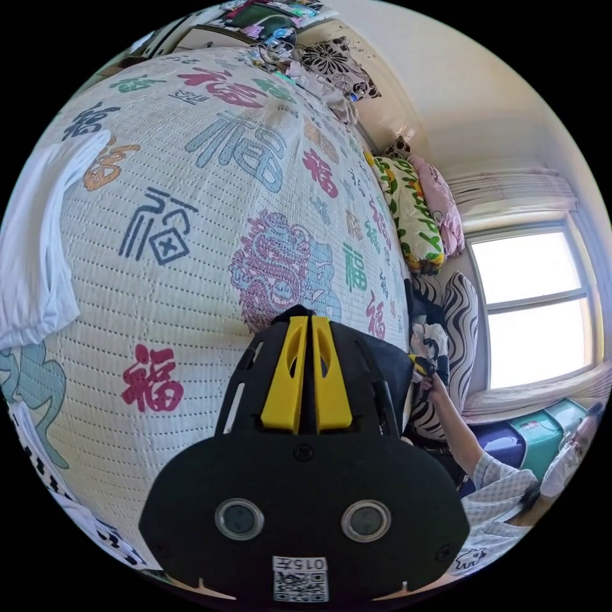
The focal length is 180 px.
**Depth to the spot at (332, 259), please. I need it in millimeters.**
307

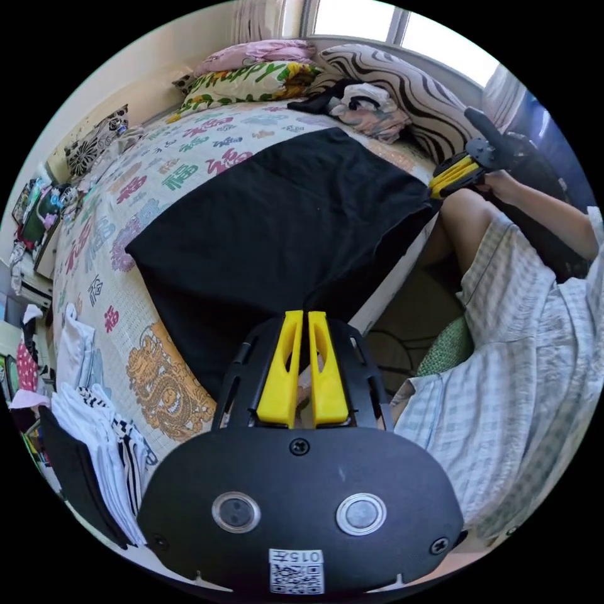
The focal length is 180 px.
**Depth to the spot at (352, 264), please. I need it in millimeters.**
252

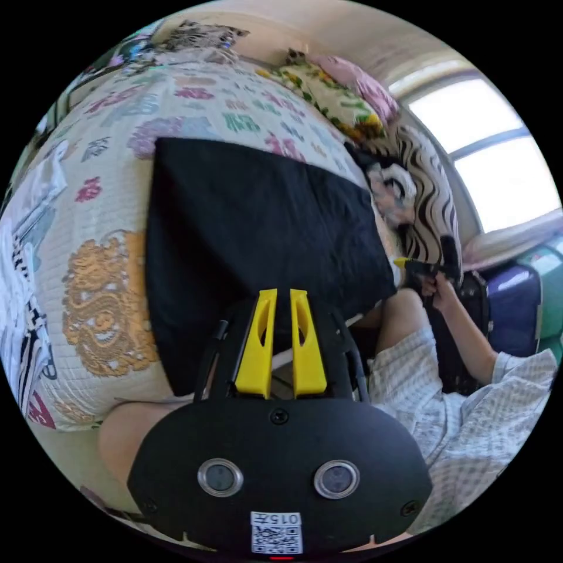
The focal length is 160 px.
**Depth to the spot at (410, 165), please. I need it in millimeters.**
579

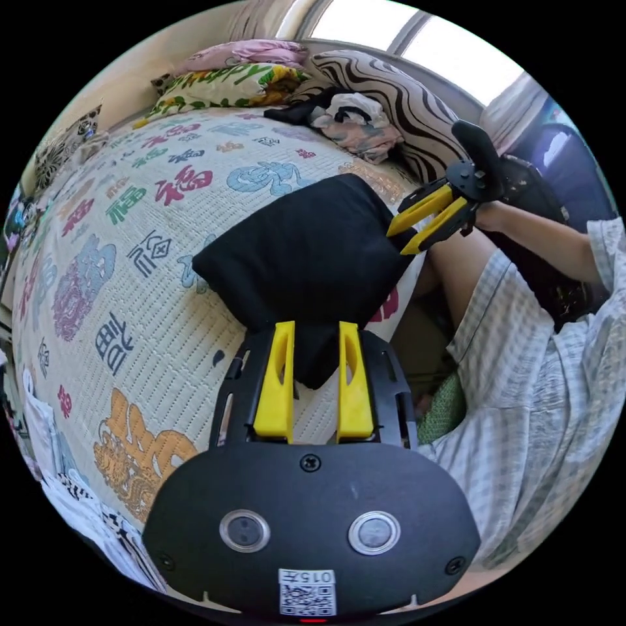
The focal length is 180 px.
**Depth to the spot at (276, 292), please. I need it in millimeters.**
189

